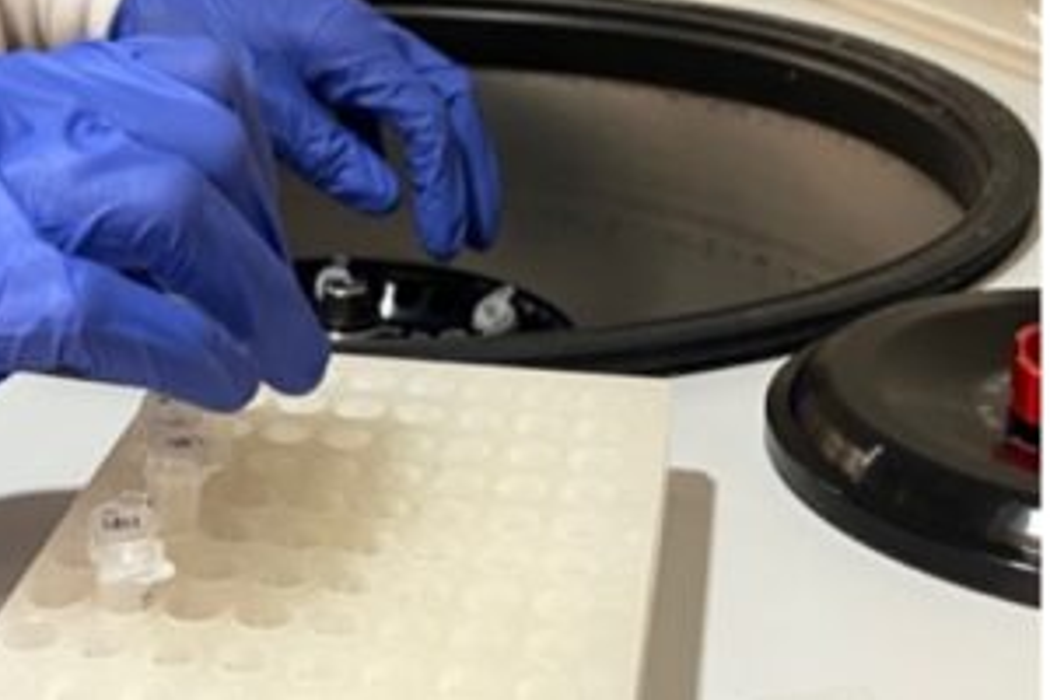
Of the black rubber gasket seen at (638, 57) and the centrifuge lid seen at (918, 439), the one sitting further away is the black rubber gasket.
The black rubber gasket seen at (638, 57) and the centrifuge lid seen at (918, 439) are 32 cm apart.
